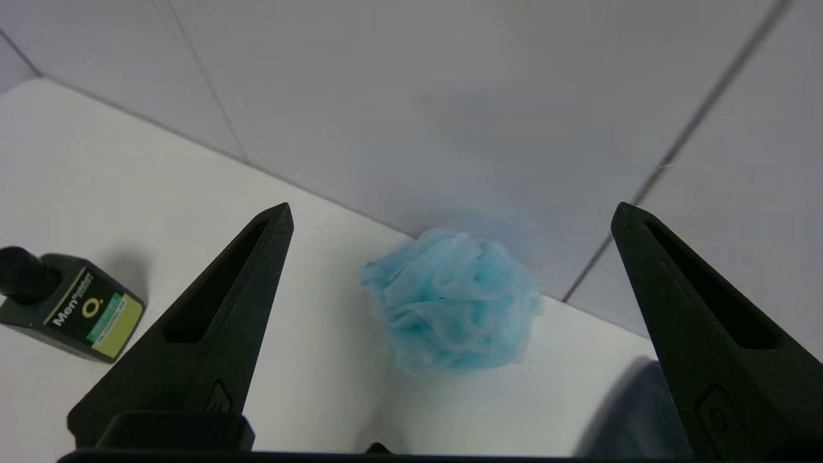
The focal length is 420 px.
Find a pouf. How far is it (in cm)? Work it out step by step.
Position in the image: (452, 299)
Opposite edges: (384, 331), (530, 272)
Apparent span = sqrt((530 - 384)**2 + (331 - 272)**2) = 157 px
Real span ~ 13.9 cm
Distance = focal length * real span / apparent span = 420 * 13.9 / 157 = 37.2 cm
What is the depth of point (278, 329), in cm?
42.8
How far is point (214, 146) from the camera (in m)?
0.530
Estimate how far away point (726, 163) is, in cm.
24.8
